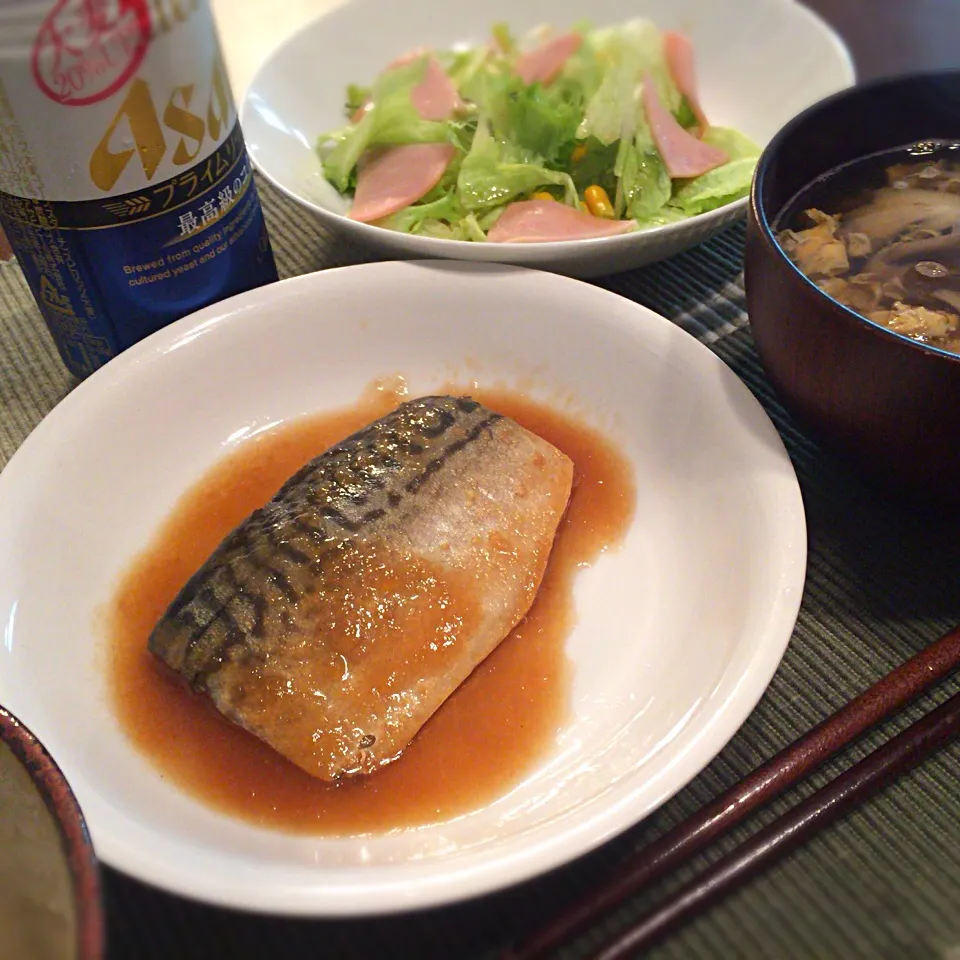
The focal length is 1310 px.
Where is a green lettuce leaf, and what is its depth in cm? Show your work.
Position in the image: (381, 125)
Opposite edges: (324, 172), (426, 63)
Span in pixels = sqrt((426 - 324)**2 + (172 - 63)**2) = 149 px
Real span ~ 4.9 cm
Depth = focal length * real span / span in pixels = 1310 * 4.9 / 149 = 43.1 cm
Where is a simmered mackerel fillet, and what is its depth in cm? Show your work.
Position in the image: (371, 583)
Opposite edges: (221, 712), (539, 439)
Span in pixels = sqrt((539 - 221)**2 + (712 - 439)**2) = 419 px
Real span ~ 10.5 cm
Depth = focal length * real span / span in pixels = 1310 * 10.5 / 419 = 32.8 cm
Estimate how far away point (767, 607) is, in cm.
30.5
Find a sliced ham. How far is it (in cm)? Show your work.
Position in the image: (551, 224)
Opposite edges: (495, 224), (635, 224)
Span in pixels = 635 - 495 = 140 px
Real span ~ 4.2 cm
Depth = focal length * real span / span in pixels = 1310 * 4.2 / 140 = 39.3 cm
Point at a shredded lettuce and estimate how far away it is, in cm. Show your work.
Position in the image: (539, 133)
Opposite edges: (320, 139), (752, 142)
Span in pixels = sqrt((752 - 320)**2 + (142 - 139)**2) = 432 px
Real span ~ 14.0 cm
Depth = focal length * real span / span in pixels = 1310 * 14.0 / 432 = 42.5 cm
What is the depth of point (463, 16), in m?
0.483
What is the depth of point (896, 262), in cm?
34.7
